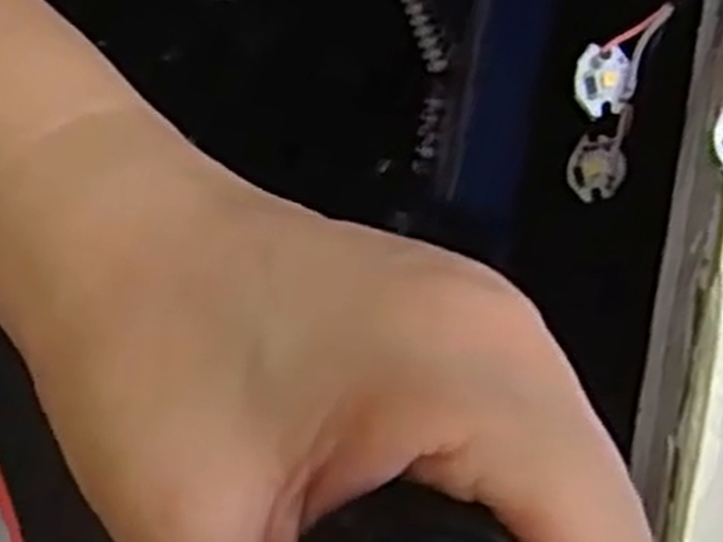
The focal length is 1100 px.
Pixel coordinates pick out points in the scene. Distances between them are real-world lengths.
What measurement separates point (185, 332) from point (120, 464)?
20mm

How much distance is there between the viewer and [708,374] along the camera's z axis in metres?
0.213

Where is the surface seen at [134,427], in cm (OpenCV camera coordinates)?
(-3.1, 2.1, 14.6)

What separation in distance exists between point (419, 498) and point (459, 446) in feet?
0.039

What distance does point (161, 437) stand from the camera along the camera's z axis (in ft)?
0.478

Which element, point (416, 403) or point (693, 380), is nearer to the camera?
point (416, 403)

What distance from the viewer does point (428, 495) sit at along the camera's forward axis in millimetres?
148

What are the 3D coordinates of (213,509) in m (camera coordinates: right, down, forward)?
(-0.020, 0.032, 0.145)

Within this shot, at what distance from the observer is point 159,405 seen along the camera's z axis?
14.6 cm

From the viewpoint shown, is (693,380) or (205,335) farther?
(693,380)

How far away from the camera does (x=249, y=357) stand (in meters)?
0.148

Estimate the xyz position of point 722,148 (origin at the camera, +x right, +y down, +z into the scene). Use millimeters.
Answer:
(68, -23, 222)

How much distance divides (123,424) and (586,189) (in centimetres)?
15.0

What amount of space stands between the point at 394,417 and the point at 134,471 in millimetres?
36

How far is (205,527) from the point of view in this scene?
0.476 ft

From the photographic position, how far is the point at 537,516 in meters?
0.140

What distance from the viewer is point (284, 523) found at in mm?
151

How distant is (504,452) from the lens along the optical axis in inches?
5.53

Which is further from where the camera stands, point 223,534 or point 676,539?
point 676,539

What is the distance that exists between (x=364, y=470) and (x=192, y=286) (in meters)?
0.034
